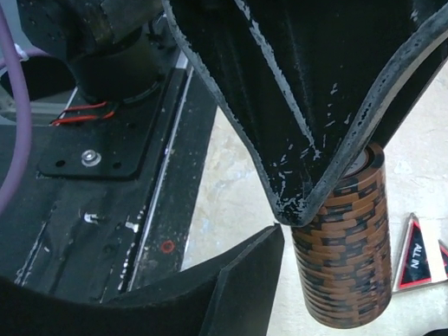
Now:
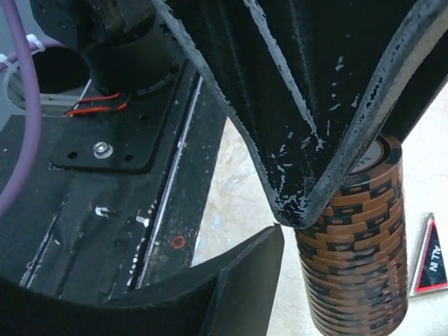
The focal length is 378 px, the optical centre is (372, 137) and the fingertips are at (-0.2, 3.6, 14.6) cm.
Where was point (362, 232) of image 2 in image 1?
[352, 228]
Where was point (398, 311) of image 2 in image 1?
[382, 298]
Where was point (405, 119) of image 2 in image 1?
[386, 128]
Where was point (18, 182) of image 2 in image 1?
[9, 190]
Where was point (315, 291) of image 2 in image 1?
[310, 282]
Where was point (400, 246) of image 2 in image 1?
[385, 240]
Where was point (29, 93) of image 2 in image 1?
[20, 101]
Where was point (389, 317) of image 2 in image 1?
[375, 303]
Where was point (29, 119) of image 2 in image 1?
[20, 127]
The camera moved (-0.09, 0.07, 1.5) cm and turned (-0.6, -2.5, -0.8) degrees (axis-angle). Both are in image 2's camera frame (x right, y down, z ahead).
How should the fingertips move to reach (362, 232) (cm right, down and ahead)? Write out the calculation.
In image 1: (352, 228)
Lens distortion: too large to triangulate
Depth ≈ 11.5 cm
Right of the camera = (x - centre x) · depth / focal length = (362 - 372) · 11.5 / 378 = -0.3 cm
Down from the camera = (y - centre y) · depth / focal length = (232 - 137) · 11.5 / 378 = 2.9 cm
Offset = (right, down, depth) - fingertips = (-0.3, 2.9, 11.5) - (-0.2, 3.6, 14.6) = (-0.1, -0.7, -3.1) cm
Would closing now pinch that exact spot? no
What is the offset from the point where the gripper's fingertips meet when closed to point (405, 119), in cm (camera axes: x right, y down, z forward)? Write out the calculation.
In image 1: (386, 128)
Lens distortion: small
Without the rotation = (386, 128) rotated by (0.6, 2.5, 0.8) degrees = (403, 124)
Disparity in y = 124 - 119 = 5 px, too small to triangulate
Depth ≈ 13.1 cm
Right of the camera = (x - centre x) · depth / focal length = (405 - 372) · 13.1 / 378 = 1.1 cm
Down from the camera = (y - centre y) · depth / focal length = (119 - 137) · 13.1 / 378 = -0.6 cm
Offset = (right, down, depth) - fingertips = (1.1, -0.6, 13.1) - (-0.2, 3.6, 14.6) = (1.3, -4.2, -1.5) cm
Would closing now pinch that exact spot? no
